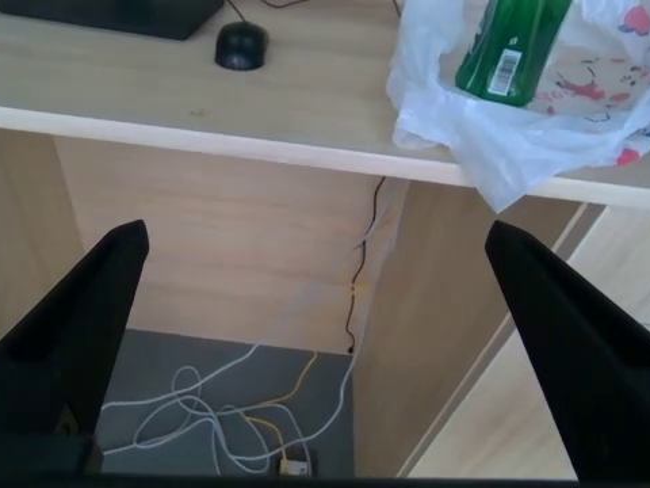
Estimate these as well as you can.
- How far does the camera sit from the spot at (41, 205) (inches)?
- It's 31.5 in away.
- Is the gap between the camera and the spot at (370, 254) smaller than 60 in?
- Yes
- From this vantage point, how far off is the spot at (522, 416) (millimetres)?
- It's 589 mm away.
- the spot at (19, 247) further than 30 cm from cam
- Yes
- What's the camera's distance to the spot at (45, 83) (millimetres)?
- 349 mm.
